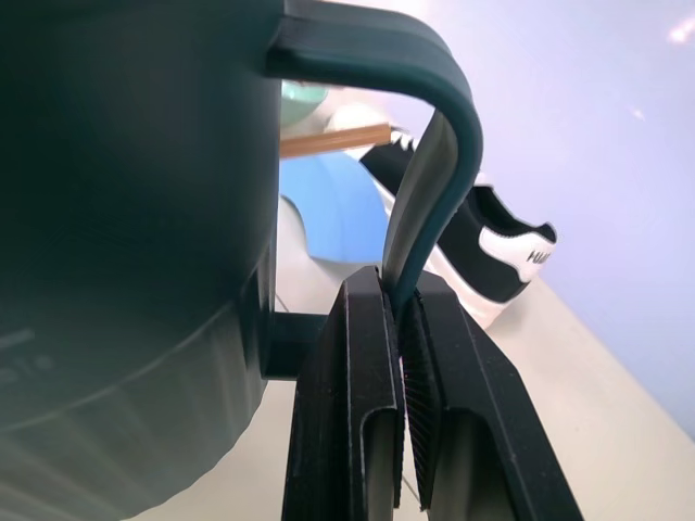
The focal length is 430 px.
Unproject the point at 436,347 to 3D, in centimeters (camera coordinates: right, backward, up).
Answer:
(1.4, -6.6, -1.3)

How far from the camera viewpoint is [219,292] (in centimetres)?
7.0

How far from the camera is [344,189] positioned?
1.111ft

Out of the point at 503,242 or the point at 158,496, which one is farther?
the point at 503,242

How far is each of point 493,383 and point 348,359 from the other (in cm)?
2.1

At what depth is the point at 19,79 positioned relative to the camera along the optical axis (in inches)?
1.83

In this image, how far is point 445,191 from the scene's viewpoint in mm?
63

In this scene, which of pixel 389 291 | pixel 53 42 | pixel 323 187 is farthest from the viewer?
pixel 323 187

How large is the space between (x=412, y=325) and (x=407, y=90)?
0.124ft

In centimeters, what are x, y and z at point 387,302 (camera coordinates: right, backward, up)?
(0.8, -7.7, -0.8)

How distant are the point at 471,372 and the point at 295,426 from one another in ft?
0.087

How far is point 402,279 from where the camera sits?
0.075 meters

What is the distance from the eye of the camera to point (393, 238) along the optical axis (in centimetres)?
7.9

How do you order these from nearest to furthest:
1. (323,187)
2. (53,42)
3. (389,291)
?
(53,42)
(389,291)
(323,187)

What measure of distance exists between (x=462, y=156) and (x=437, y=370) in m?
0.031

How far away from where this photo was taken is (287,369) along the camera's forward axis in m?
0.101

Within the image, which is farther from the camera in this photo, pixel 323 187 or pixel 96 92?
pixel 323 187

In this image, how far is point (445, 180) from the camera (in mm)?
62

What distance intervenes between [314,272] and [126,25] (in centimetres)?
29.6

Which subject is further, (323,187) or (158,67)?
(323,187)

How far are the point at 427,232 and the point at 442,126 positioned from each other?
16mm

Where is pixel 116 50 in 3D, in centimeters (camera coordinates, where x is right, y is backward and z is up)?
(-2.6, -4.8, 2.4)

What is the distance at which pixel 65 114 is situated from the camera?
48mm
